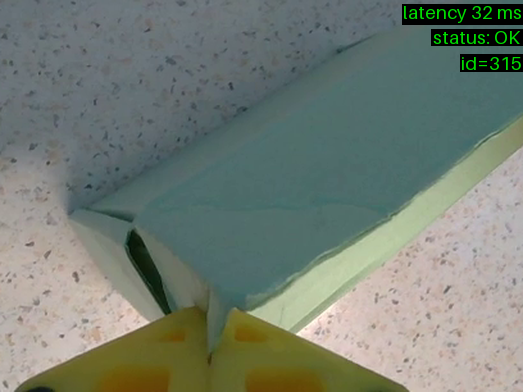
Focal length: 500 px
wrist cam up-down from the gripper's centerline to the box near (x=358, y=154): up 26 millimetres
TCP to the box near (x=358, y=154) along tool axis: 24 millimetres
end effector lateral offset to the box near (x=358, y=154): right 30 millimetres
